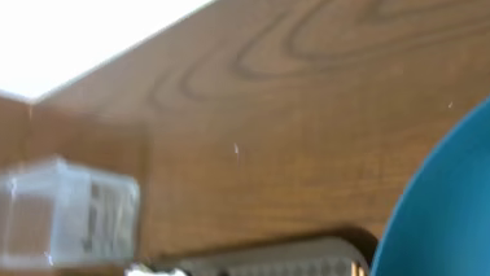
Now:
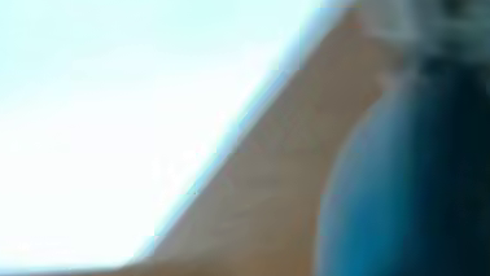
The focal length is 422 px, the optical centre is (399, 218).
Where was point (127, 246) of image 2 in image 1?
[39, 77]
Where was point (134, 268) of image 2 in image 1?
[40, 105]
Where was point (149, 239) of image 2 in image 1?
[72, 79]
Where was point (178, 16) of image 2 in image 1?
out of view
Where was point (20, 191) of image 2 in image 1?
out of view
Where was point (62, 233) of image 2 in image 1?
out of view
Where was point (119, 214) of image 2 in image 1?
[41, 35]
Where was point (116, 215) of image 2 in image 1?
[35, 35]
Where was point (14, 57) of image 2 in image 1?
out of view
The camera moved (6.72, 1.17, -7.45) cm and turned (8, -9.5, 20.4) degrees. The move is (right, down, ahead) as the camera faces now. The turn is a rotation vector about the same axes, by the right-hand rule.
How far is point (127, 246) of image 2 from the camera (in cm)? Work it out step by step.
Match in image 1: (39, 77)
Lens distortion: small
Corrected for the turn = (39, 77) rotated by (-8, 9.5, -20.4) degrees = (136, 255)
Parallax in x = 136 - 127 = 9 px, too small to triangulate
Depth ≈ 99.1 cm
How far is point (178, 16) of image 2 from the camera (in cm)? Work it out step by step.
Match in image 1: out of view, so can't triangulate
Depth ≈ 43.7 cm
